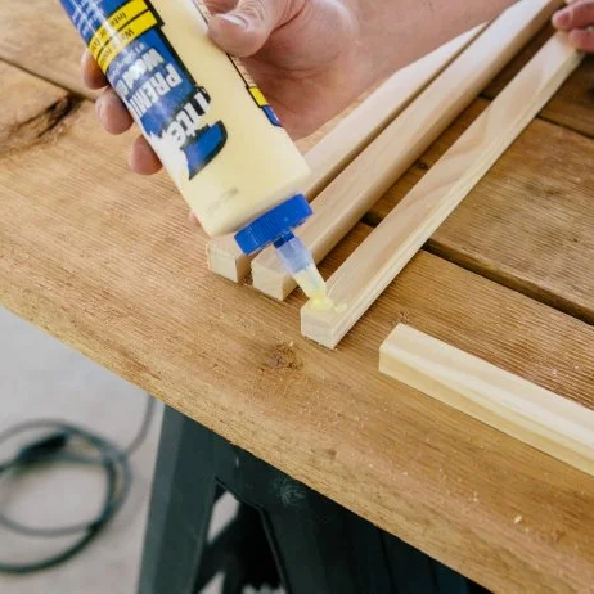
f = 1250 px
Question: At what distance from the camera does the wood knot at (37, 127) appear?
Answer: About 81.9 cm.

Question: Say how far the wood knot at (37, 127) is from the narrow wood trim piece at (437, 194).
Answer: About 26.8 cm.

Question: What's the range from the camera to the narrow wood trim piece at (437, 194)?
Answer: About 76.4 cm.

